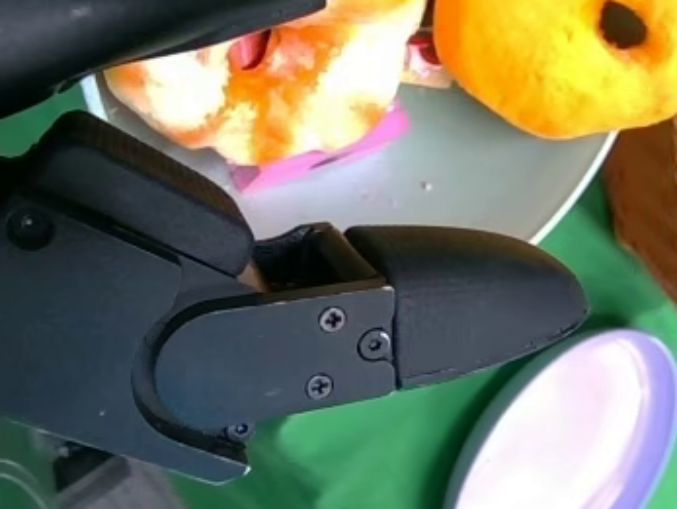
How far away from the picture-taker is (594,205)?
429mm

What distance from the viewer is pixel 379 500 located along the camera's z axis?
43.8 cm

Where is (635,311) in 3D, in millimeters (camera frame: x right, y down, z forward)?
(193, 37, 489)

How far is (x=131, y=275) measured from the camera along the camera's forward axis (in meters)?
0.106

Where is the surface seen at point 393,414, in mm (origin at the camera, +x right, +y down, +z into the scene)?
(30, 84, 416)

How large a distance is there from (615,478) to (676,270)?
221 millimetres

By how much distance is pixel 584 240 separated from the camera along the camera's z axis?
437 mm

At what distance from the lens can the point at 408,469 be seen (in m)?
0.440

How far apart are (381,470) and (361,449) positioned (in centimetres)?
2.4

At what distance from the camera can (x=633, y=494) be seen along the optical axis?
54.1 cm

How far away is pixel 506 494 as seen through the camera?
493 mm

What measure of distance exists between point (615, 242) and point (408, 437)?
168mm

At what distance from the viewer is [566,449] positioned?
0.509m

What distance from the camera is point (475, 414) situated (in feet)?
1.476

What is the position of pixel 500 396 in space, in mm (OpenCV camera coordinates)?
(93, 81, 439)
